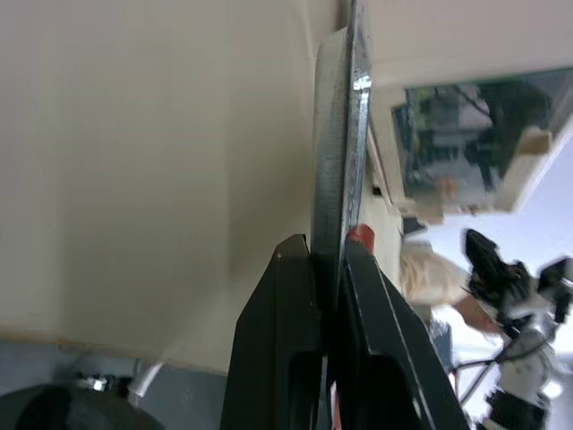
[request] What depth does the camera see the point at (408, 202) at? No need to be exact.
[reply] 49 centimetres
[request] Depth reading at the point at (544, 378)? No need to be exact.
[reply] 37 centimetres
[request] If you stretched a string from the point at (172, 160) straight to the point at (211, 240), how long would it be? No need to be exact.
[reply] 3 centimetres
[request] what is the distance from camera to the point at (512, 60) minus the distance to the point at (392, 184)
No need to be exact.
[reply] -22 centimetres
